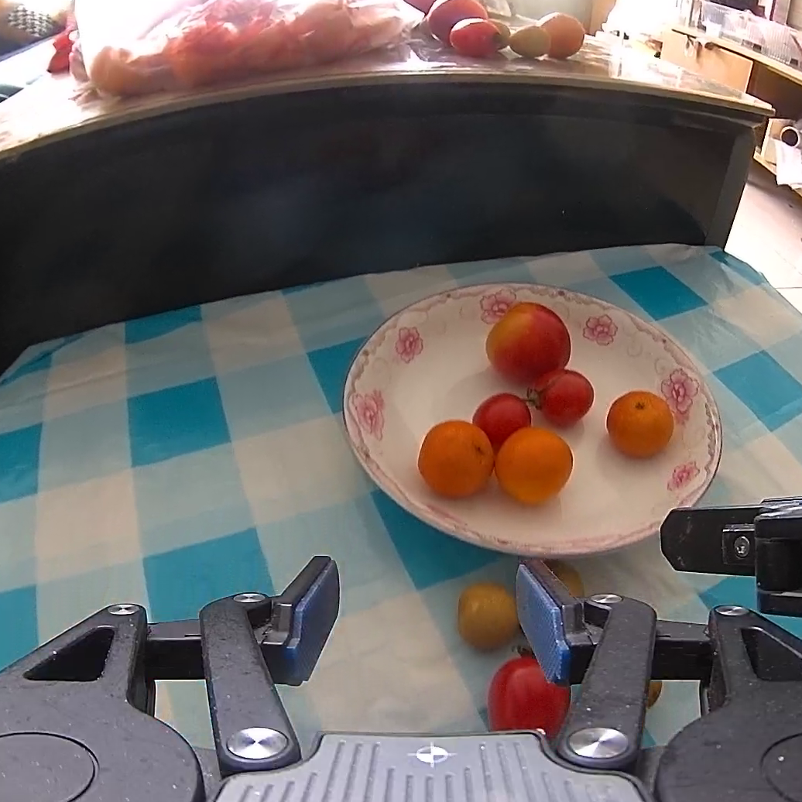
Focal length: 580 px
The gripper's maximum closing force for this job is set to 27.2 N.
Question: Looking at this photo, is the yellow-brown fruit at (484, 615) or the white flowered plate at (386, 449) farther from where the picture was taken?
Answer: I'd go with the white flowered plate.

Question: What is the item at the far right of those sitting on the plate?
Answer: It is a small round orange citrus fruit.

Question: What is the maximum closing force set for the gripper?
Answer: 27.2 N

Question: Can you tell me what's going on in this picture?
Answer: A robotic gripper is positioned over a table with a checkered cloth, where a plate holds several red and orange fruits and a few more fruits lie nearby.

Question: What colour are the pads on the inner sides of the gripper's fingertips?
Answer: Blue

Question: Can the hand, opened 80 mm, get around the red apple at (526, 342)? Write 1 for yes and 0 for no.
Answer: 1

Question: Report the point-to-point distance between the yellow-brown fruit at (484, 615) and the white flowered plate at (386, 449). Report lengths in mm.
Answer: They're about 92 mm apart.

